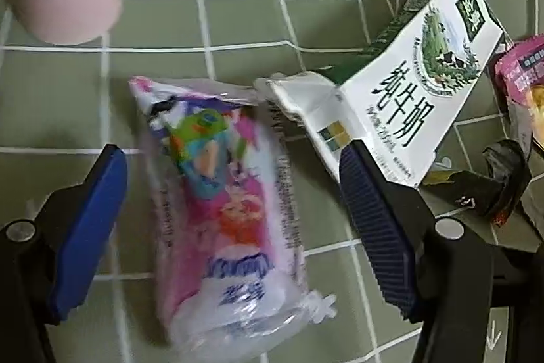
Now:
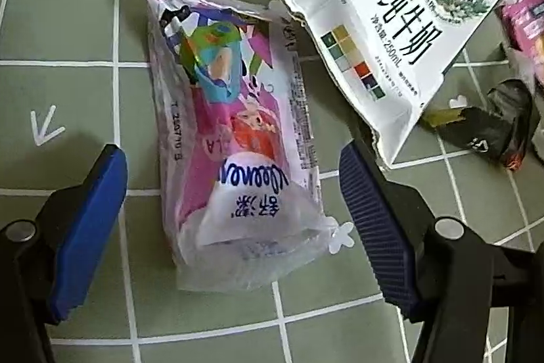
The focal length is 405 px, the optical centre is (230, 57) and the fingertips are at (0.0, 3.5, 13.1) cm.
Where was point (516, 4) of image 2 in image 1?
[506, 55]
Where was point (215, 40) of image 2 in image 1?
[202, 131]
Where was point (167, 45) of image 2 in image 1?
[155, 137]
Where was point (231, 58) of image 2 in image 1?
[217, 151]
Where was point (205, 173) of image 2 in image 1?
[195, 263]
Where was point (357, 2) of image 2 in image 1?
[352, 97]
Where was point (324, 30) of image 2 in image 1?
[320, 126]
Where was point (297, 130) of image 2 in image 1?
[282, 211]
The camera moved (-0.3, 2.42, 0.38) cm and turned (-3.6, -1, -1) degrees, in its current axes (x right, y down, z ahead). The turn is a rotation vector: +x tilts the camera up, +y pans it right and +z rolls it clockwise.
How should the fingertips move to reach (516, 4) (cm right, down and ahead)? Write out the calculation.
Same point in image 1: (506, 55)
Lens distortion: too large to triangulate
Estimated depth ≈ 22.0 cm
Right of the camera ≈ 19.2 cm
Down from the camera ≈ -3.5 cm
Offset = (right, down, depth) - fingertips = (19.2, -3.5, 22.0) - (0.0, 3.5, 13.1) = (19.2, -7.0, 8.9) cm
Would the fingertips close on that exact spot? no
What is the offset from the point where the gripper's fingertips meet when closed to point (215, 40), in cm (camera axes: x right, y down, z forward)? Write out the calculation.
Same point in image 1: (202, 131)
Lens distortion: small
Without the rotation = (202, 131) rotated by (3.6, 1, 1) degrees = (208, 104)
Parallax in y = 104 - 40 = 64 px
Pixels from centre = 104 - 57 = 47 px
Depth = (focal length · move down - pixels from centre · move ahead) / parallax = (405 · 2.42 - 47 · 0.38) / 64 = (980.1 - 17.86) / 64 = 962.24 / 64 = 15.0 cm
Right of the camera = (x - centre x) · depth / focal length = (215 - 230) · 15.0 / 405 = -0.6 cm
Down from the camera = (y - centre y) · depth / focal length = (40 - 57) · 15.0 / 405 = -0.6 cm
Offset = (right, down, depth) - fingertips = (-0.6, -0.6, 15.0) - (0.0, 3.5, 13.1) = (-0.6, -4.1, 1.9) cm
Would the fingertips close on that exact spot? no
